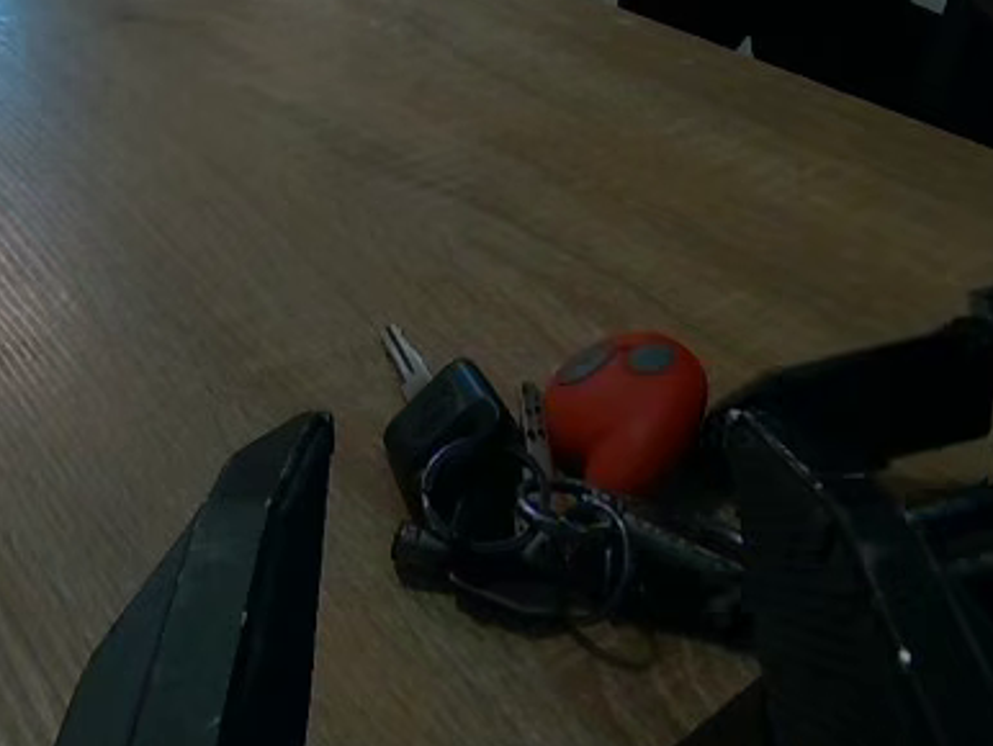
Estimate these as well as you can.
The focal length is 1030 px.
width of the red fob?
approximately 1.5 in

